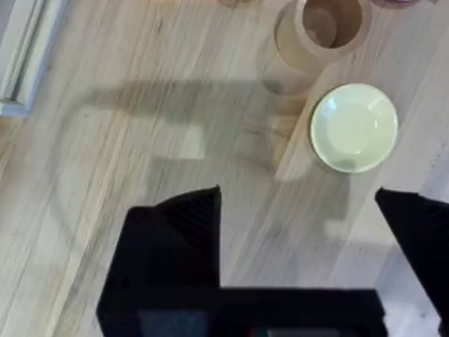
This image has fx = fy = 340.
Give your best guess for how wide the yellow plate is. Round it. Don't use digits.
eight centimetres
